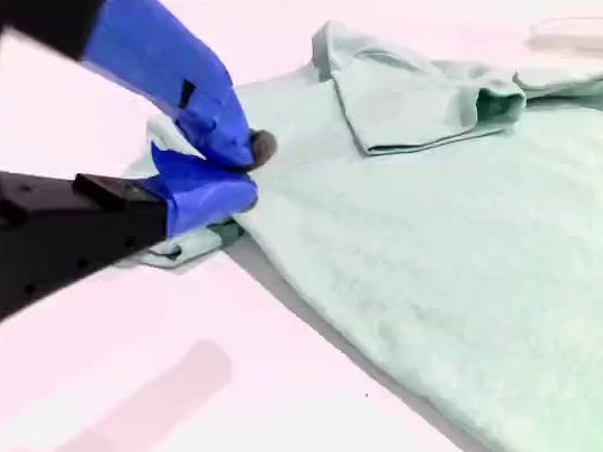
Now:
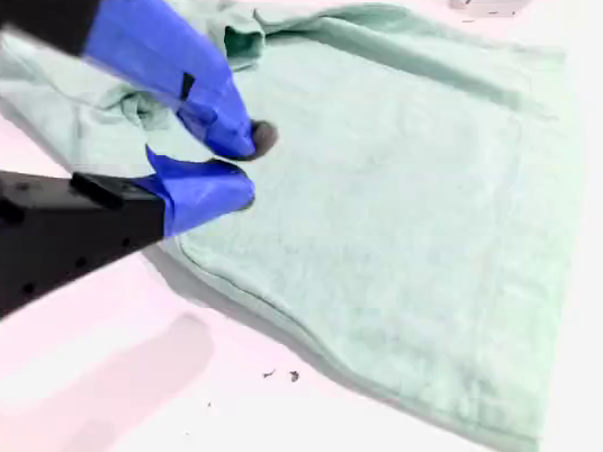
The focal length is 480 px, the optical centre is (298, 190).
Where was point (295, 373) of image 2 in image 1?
out of view
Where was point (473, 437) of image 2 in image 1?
out of view
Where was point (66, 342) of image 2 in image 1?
out of view
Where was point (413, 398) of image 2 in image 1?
out of view
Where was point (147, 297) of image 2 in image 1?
out of view
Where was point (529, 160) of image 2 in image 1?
out of view
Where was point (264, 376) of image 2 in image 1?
out of view
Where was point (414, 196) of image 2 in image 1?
out of view
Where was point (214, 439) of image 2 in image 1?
out of view
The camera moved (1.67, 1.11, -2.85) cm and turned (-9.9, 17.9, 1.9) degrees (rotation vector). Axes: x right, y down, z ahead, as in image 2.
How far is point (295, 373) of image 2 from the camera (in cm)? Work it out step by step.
Match in image 1: out of view, so can't triangulate
Estimated depth ≈ 13.1 cm
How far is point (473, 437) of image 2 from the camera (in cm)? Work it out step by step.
Match in image 1: out of view, so can't triangulate
Estimated depth ≈ 12.1 cm
